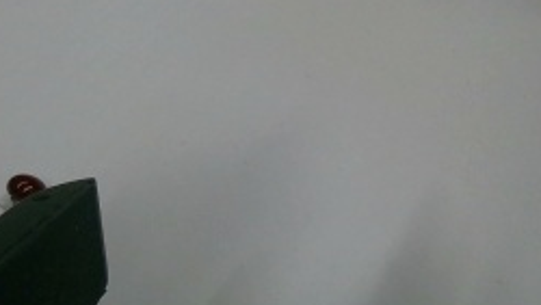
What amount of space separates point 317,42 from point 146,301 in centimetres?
12.8

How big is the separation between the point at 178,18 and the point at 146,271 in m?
0.115

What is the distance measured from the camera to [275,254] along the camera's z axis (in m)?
0.141

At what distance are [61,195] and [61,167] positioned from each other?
7.9 centimetres

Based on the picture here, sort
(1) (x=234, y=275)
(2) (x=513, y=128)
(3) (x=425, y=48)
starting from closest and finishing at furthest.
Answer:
(1) (x=234, y=275)
(2) (x=513, y=128)
(3) (x=425, y=48)

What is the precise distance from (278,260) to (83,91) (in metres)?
0.095

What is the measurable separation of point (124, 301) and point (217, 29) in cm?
12.0

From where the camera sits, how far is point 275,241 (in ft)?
0.473

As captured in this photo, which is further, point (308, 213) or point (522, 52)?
point (522, 52)

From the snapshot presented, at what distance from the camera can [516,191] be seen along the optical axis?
16.4 cm

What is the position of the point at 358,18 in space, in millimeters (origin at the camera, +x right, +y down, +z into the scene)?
(41, -62, 218)

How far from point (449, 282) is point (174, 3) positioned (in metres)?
0.159

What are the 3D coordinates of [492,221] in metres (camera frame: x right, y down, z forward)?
(0.075, 0.024, 0.156)

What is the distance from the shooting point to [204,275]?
135 mm

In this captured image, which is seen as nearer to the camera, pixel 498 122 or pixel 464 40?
pixel 498 122

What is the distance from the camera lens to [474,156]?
17.3 cm

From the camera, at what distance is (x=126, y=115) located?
0.168 meters

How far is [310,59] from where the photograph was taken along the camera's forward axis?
0.644 feet

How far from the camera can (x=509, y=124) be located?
18.5cm

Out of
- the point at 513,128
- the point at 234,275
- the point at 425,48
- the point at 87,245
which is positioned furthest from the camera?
the point at 425,48

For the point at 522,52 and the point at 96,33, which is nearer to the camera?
the point at 96,33

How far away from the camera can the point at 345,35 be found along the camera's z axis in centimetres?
20.9

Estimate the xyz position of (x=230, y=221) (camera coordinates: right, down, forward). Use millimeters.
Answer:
(-12, 22, 147)
